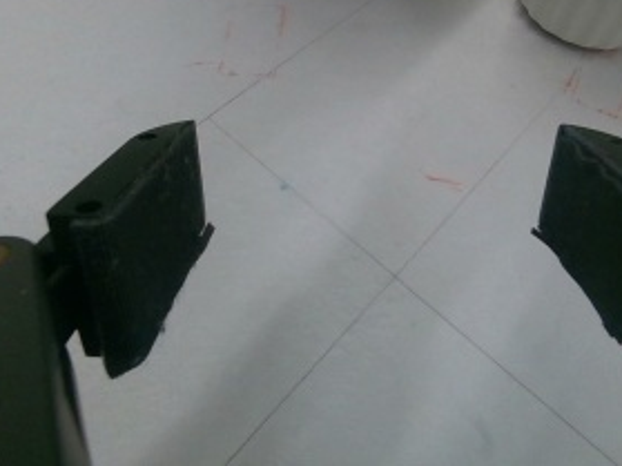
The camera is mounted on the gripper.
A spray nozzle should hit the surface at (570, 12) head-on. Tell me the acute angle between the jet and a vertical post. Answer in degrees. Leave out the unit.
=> 88
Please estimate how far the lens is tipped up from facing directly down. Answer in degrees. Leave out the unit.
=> 25
